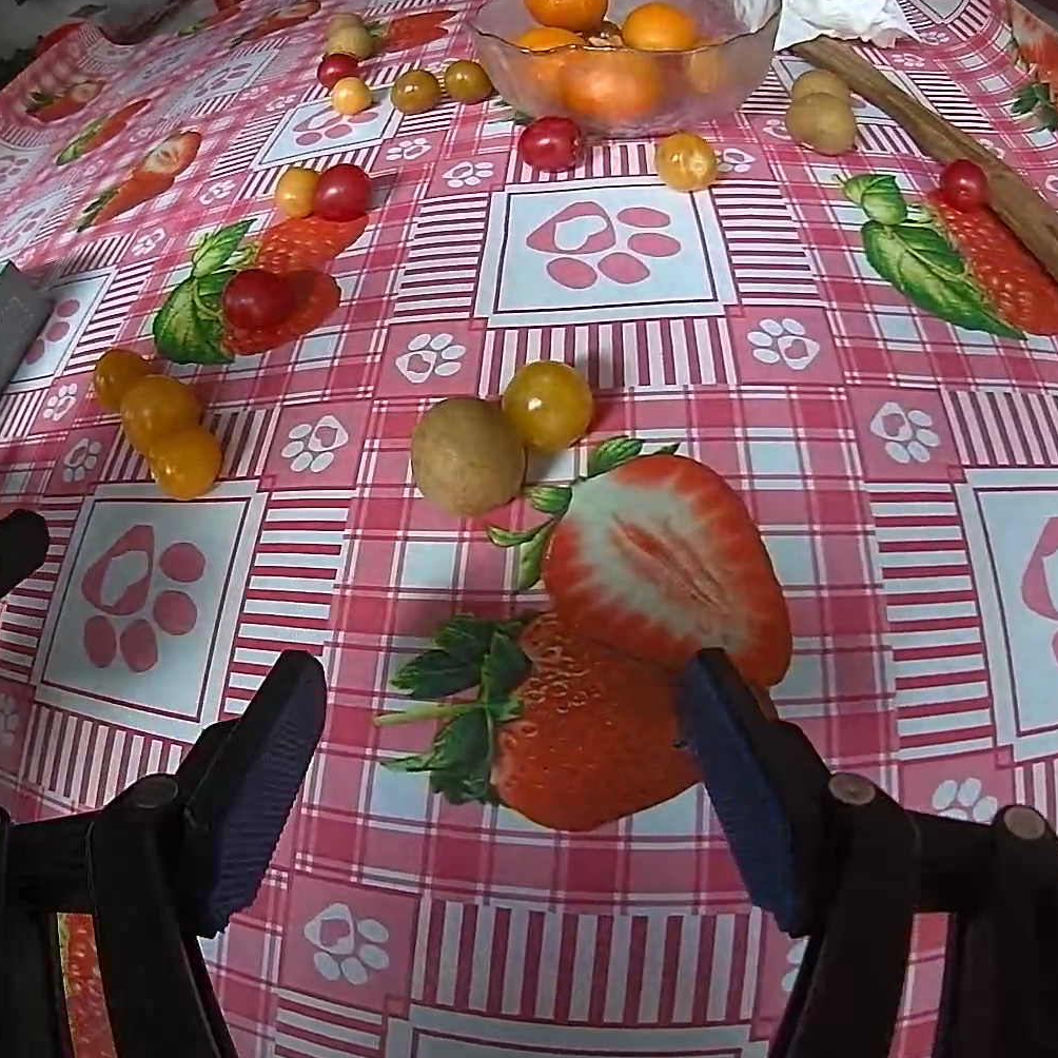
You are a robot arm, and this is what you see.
Measured across, the tan fruit at x=466, y=449 comes to 0.024 metres.
The round brown fruit at x=466, y=78 and the red tomato at x=255, y=297 sit about 0.147 metres from each other.
Measured in 3D, the distance from the tan fruit at x=466, y=449 to the white tissue at x=811, y=12 is 0.304 metres.
